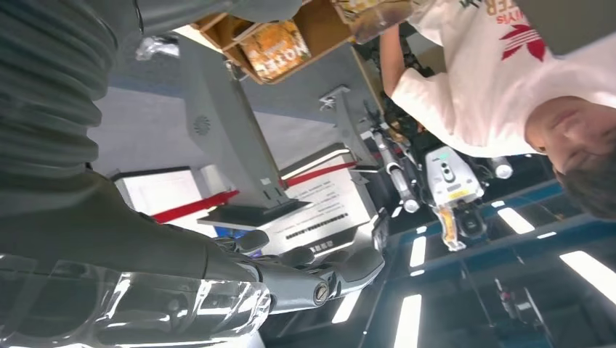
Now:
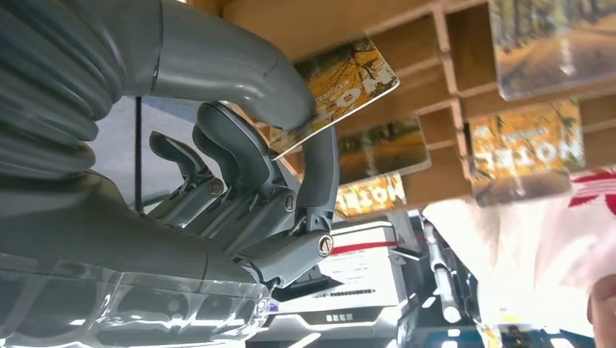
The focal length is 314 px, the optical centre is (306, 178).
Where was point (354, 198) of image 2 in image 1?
[272, 63]
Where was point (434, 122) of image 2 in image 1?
out of view
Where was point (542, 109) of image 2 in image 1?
out of view
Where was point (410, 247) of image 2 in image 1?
[367, 163]
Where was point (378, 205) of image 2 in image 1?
[291, 63]
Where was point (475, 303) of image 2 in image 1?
[428, 190]
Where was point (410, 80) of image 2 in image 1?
out of view
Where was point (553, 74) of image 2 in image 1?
out of view
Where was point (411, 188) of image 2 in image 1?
[311, 43]
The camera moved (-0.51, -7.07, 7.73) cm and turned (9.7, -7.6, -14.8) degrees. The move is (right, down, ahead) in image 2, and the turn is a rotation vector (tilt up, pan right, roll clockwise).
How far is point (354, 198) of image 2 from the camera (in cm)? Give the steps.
In image 1: (272, 63)
Lens distortion: small
With the camera's turn undone = (272, 63) rotated by (-9.7, 7.6, 14.8) degrees = (336, 120)
Parallax in y = 120 - 198 = -78 px
Pixels from centre = 120 - 178 = -58 px
Depth = (focal length × move down - pixels from centre × move ahead) / parallax = (314 × (-7.07) - (-58) × 7.73) / (-78) = (-2219.98 - (-448.34)) / (-78) = -1771.64 / (-78) = 22.7 cm
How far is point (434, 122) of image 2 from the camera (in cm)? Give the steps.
In image 1: out of view, so can't triangulate
Depth ≈ 18.1 cm
